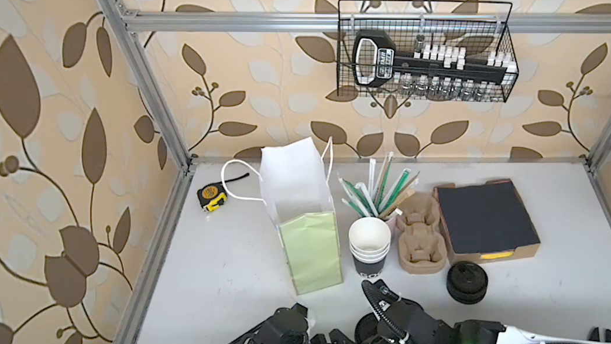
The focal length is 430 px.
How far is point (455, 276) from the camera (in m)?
0.96
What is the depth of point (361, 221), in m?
0.92
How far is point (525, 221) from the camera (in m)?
1.03
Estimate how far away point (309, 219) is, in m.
0.78
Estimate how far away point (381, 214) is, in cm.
96.7
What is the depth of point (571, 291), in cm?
97.2
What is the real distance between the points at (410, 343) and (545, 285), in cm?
53.5
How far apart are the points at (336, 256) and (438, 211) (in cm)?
29.7
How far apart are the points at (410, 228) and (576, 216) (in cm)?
44.5
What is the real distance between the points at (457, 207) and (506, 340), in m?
0.54
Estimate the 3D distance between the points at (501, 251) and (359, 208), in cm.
35.3
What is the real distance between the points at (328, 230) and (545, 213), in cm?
60.3
